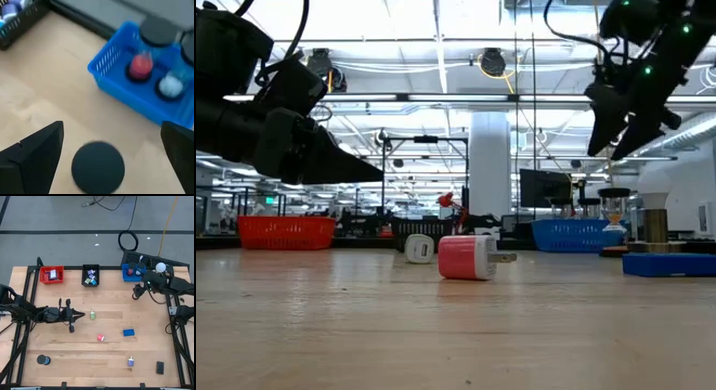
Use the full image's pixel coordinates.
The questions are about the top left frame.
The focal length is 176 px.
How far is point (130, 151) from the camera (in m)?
0.251
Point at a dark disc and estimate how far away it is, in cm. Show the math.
Pixel: (98, 166)
Edges: (71, 167), (124, 167)
Apparent span = 124 − 71 = 53 px
Real span ≈ 4.5 cm
Depth = focal length × real span / apparent span = 176 × 4.5 / 53 = 14.9 cm
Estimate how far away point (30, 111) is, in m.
0.273
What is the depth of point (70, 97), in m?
0.284
